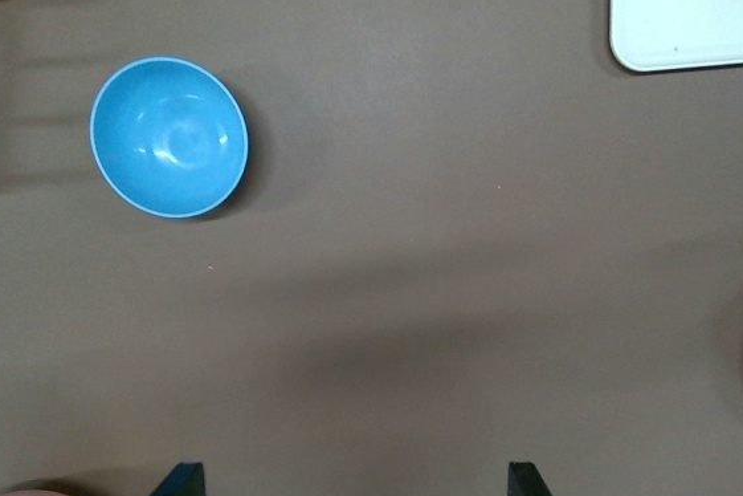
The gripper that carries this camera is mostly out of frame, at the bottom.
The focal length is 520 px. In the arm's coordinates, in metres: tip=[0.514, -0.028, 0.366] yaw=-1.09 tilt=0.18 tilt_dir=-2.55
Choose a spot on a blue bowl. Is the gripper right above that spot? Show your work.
Blue bowl: pixel (167, 126)
Spot straight below the gripper: (372, 241)
Offset right in the image: about -0.191 m
Offset up in the image: about 0.118 m
Image right, in the arm's axes = (cos(yaw), sin(yaw)) = (cos(-1.09), sin(-1.09)) = (0.462, -0.887)
Image up, in the arm's axes = (-sin(yaw), cos(yaw)) = (0.887, 0.462)
Move = offset right * image right + offset up * image up = -0.191 * (0.462, -0.887) + 0.118 * (0.887, 0.462) = (0.016, 0.224) m
New position = tip + move = (0.514, -0.028) + (0.016, 0.224) = (0.530, 0.196) m
Length of the move = sqrt(0.016^2 + 0.224^2) = 0.225 m
Lined up (within 0.02 m)? 0.225 >= 0.02, so no
